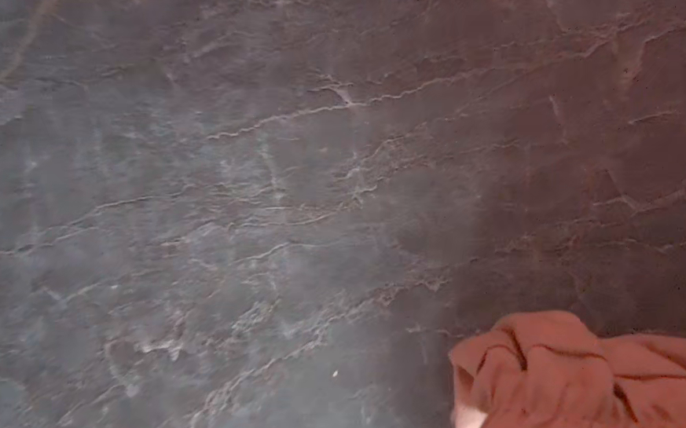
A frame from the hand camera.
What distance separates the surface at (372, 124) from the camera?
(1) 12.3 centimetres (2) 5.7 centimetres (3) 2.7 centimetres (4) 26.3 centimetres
(4)
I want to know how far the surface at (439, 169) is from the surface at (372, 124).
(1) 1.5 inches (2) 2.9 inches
(1)
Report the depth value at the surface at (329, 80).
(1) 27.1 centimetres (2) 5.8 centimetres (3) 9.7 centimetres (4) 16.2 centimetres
(1)
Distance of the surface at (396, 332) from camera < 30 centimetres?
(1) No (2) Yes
(2)
